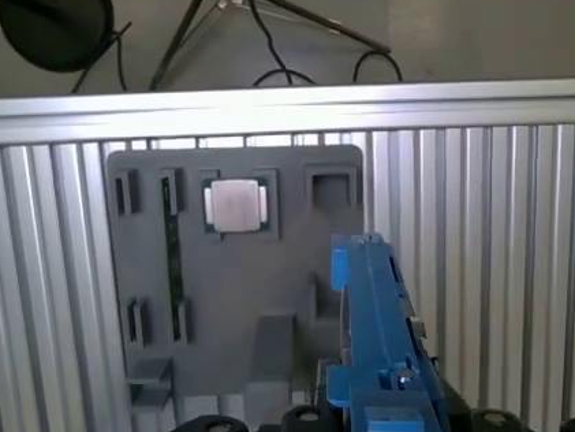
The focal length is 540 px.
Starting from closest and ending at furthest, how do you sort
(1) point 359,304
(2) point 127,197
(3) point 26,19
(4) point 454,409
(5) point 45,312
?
(4) point 454,409
(1) point 359,304
(2) point 127,197
(5) point 45,312
(3) point 26,19

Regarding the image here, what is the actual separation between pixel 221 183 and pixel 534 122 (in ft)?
0.881

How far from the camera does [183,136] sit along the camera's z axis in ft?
1.479

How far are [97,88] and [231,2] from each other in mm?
348

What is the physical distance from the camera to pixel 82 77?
120.0 cm

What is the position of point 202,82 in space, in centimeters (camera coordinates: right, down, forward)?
(-18.3, -29.0, 119.3)

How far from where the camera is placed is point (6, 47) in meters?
1.218

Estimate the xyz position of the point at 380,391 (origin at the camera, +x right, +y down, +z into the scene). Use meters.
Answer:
(0.020, 0.038, 0.117)

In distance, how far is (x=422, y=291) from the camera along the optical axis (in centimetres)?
45.3

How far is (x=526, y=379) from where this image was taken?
0.483 metres

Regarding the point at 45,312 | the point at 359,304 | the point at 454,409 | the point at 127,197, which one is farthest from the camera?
the point at 45,312

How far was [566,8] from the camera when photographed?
1.183 meters

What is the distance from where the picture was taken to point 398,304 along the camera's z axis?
0.175 m

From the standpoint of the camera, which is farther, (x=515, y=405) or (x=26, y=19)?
(x=26, y=19)

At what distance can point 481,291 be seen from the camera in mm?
469

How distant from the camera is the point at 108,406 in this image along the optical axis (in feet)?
1.591

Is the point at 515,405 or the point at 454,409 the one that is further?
the point at 515,405

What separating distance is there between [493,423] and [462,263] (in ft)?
1.233

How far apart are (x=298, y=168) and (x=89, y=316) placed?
217 mm

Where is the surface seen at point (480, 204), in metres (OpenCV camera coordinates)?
(0.166, -0.010, 0.456)

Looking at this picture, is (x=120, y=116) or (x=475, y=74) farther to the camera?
(x=475, y=74)

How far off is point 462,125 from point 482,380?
232 millimetres

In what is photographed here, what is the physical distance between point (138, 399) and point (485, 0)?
112.3 cm
